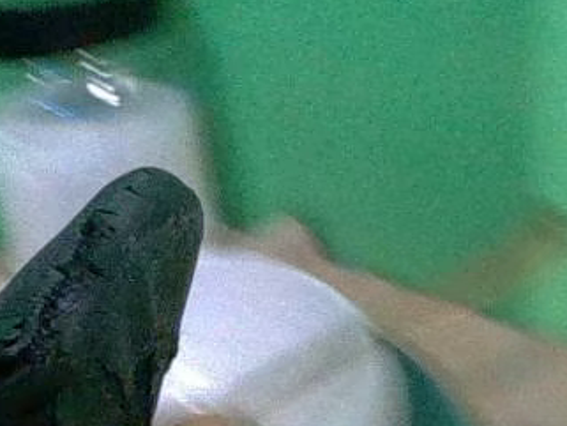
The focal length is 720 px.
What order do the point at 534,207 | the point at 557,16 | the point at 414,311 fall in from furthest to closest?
1. the point at 414,311
2. the point at 534,207
3. the point at 557,16

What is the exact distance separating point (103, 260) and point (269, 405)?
15.8 centimetres

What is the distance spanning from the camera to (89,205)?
0.285 ft

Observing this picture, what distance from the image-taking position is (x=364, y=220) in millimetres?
316

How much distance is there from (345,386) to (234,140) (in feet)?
0.57

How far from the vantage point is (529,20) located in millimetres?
218

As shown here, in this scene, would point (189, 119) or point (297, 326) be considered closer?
point (297, 326)

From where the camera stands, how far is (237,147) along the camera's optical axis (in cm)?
35.4

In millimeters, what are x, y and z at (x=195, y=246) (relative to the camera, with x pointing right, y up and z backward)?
(-12, -5, -103)

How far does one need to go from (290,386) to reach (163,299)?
0.14m

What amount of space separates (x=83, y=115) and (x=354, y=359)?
16.4 centimetres

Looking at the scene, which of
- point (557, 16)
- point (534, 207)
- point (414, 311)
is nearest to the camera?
point (557, 16)

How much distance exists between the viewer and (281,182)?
0.34m

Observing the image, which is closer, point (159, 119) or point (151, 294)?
point (151, 294)

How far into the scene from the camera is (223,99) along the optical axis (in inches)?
13.58

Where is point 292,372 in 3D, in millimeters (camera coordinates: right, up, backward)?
(3, -48, -223)

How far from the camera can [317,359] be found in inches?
8.63

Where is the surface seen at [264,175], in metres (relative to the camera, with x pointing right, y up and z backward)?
(-0.009, 0.018, -0.350)

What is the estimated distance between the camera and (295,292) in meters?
0.24

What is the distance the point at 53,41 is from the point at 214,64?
0.07 metres

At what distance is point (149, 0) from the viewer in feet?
1.07

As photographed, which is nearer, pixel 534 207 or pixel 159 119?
pixel 534 207

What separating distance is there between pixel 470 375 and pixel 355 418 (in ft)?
0.34
